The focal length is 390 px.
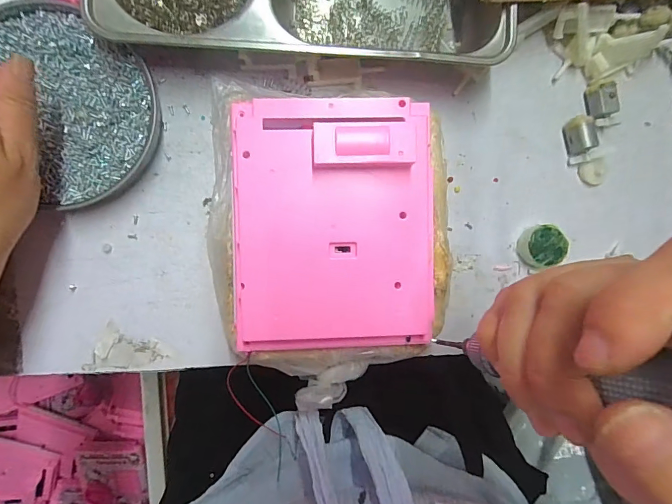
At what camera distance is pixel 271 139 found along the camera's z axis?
0.803 feet

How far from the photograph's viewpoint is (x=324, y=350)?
10.65 inches

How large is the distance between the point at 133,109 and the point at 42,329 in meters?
0.176

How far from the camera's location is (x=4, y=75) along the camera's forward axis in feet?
0.730

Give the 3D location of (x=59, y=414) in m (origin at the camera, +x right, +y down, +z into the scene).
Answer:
(-0.592, 0.349, 0.844)

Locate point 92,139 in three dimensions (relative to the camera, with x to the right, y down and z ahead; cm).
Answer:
(-17.5, -8.1, 28.4)

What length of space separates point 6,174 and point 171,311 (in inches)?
5.28

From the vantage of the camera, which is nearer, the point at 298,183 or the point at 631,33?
the point at 298,183

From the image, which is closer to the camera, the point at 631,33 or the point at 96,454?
the point at 631,33

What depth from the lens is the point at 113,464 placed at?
0.770 m

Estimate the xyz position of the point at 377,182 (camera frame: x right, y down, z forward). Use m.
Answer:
(0.026, -0.044, 0.247)

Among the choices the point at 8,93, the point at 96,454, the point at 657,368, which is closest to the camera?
the point at 657,368

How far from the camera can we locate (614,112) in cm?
31.2

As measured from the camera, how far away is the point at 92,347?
0.968 ft

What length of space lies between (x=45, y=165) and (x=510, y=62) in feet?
1.157

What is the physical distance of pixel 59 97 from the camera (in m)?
0.276

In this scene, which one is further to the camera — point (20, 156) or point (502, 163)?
point (502, 163)

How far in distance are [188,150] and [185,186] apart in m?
0.027

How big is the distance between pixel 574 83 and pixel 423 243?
0.668 feet

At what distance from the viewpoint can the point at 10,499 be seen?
80.4cm

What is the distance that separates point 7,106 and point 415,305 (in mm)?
264

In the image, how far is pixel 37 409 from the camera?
2.689ft

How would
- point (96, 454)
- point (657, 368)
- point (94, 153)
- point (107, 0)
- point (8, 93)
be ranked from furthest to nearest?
point (96, 454) > point (94, 153) > point (107, 0) > point (8, 93) > point (657, 368)
